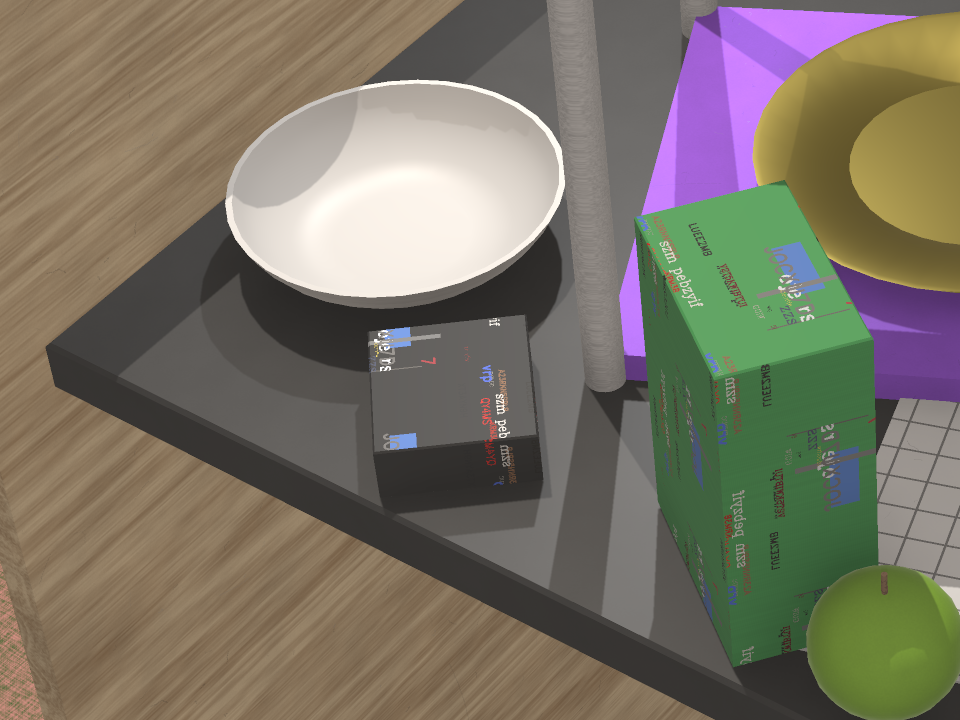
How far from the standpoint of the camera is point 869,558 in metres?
1.293

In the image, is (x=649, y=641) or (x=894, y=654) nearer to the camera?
(x=894, y=654)

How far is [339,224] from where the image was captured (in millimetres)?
1540

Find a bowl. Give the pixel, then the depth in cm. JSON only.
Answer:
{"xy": [396, 192], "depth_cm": 155.3}

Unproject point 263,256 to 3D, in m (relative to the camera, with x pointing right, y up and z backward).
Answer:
(-0.098, 0.047, -1.498)

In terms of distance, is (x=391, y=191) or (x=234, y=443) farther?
(x=391, y=191)

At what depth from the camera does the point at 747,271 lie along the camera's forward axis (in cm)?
125.1

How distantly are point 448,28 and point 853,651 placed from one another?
51.3 cm

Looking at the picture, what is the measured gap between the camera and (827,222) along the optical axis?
1.473 meters

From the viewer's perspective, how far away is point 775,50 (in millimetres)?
1589

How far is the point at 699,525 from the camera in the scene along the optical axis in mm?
1308

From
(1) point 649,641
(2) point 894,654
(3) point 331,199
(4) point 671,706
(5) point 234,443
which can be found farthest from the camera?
(4) point 671,706

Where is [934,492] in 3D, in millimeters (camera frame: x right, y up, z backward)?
(190, -55, -1376)

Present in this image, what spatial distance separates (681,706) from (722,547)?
102.6 cm

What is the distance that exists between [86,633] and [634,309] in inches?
15.38

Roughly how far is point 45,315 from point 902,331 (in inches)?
16.29

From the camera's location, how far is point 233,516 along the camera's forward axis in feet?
5.767

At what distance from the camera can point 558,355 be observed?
1.463 meters
